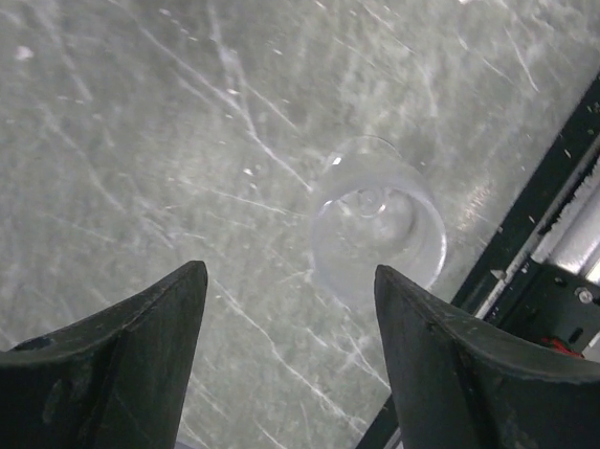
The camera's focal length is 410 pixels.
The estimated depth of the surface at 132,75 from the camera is 13.5 inches.
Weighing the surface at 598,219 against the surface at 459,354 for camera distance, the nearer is the surface at 459,354.
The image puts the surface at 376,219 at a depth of 13.7 inches.
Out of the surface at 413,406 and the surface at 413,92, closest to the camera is the surface at 413,406.
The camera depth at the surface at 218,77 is 13.2 inches.
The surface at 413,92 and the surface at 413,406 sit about 10.6 inches from each other.
